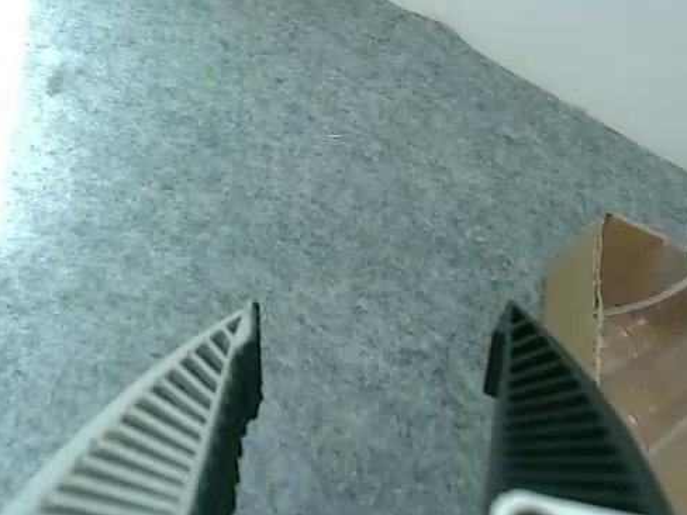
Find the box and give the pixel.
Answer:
[572, 304]

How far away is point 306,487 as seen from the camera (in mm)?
248

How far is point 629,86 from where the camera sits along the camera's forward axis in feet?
1.65

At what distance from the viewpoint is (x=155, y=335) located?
265mm

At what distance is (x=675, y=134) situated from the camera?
20.15 inches

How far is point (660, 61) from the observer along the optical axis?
0.48 metres
